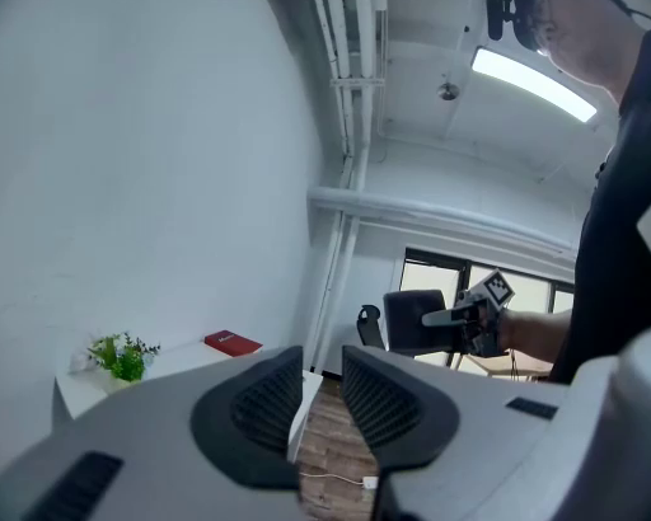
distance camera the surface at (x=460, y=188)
Depth: 1.97 meters.
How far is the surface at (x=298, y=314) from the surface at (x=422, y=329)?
Somewhere around 2.03 meters.
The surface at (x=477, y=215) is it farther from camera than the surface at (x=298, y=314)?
nope
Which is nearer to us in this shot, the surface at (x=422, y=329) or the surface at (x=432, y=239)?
Closer: the surface at (x=422, y=329)
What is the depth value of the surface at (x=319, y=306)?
I'd say 2.04 meters.
